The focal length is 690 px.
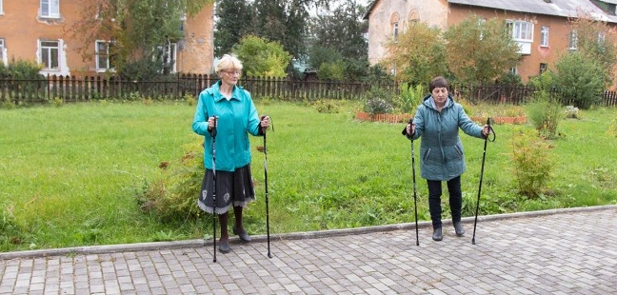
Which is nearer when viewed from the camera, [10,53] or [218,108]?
[218,108]

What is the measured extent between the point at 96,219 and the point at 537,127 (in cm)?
1141

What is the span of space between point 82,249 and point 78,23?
29963 millimetres

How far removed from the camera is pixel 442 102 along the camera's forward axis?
747cm

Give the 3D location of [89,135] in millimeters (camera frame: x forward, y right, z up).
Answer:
(14971, -4597, 244)

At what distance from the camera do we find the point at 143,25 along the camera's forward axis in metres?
34.0

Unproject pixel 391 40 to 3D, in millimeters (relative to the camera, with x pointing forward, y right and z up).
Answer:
(34377, 4139, 5302)

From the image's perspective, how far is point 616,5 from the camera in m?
51.0

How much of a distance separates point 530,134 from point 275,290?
555cm

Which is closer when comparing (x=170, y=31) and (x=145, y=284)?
(x=145, y=284)

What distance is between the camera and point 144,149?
1297 cm

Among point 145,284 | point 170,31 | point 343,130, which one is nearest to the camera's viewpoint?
point 145,284

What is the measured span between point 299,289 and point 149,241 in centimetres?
215

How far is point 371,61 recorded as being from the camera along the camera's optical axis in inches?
1925

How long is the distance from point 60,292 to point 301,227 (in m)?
2.95

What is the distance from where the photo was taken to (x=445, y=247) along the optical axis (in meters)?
7.18

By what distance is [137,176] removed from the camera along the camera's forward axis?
975 cm

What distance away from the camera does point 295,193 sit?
9.25 meters

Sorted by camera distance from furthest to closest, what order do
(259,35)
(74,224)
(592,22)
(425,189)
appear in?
(259,35)
(592,22)
(425,189)
(74,224)

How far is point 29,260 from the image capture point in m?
6.66

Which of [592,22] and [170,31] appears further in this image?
[592,22]

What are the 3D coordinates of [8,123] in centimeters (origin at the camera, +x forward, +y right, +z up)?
(1778, -745, 59)

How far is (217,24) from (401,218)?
50.2m
